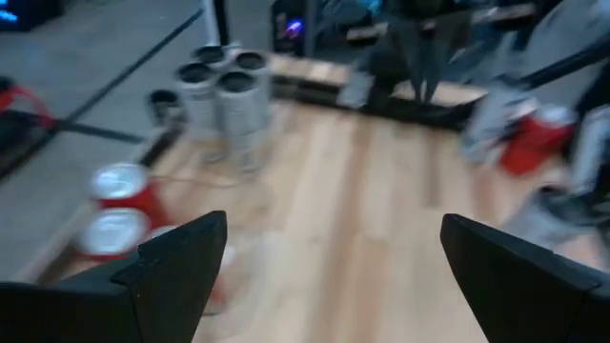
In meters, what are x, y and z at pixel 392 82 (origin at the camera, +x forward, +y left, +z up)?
(0.623, -0.171, 0.186)

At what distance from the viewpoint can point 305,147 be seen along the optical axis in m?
0.584

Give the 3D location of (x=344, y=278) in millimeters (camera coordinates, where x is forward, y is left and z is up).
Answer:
(413, -49, -140)

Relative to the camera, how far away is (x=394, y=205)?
502 mm

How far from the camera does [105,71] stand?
2.270 m

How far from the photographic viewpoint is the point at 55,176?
1582 mm

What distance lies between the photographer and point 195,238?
8.4cm

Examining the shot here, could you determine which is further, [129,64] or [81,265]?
[129,64]

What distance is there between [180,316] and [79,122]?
2291 millimetres

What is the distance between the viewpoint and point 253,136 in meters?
0.482

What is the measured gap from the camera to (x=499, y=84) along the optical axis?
48.4 centimetres

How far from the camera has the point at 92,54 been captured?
2.430m

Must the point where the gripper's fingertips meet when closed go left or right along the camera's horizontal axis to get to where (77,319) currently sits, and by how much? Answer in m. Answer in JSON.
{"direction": "left", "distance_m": 0.046}

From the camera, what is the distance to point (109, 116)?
192.9 cm

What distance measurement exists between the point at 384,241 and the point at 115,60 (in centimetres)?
269.7

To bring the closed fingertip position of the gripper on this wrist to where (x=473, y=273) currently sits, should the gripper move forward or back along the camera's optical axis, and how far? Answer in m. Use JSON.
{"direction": "back", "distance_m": 0.020}

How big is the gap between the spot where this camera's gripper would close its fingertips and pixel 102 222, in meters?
0.292

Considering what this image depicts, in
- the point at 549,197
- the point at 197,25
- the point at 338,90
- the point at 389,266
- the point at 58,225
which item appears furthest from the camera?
the point at 197,25

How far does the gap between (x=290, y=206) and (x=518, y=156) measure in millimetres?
409

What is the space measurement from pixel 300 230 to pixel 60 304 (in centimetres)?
42.1

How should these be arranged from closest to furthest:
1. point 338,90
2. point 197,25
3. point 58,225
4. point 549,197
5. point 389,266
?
point 549,197, point 389,266, point 338,90, point 58,225, point 197,25

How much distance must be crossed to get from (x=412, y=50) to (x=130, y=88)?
7.683 ft

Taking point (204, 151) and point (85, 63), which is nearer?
point (204, 151)

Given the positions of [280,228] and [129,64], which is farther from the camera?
[129,64]

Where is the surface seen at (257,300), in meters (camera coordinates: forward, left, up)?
(0.387, 0.063, -0.159)

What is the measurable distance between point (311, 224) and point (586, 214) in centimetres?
32.3

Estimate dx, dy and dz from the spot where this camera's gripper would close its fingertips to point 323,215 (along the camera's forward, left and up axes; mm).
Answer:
(371, -14, -45)
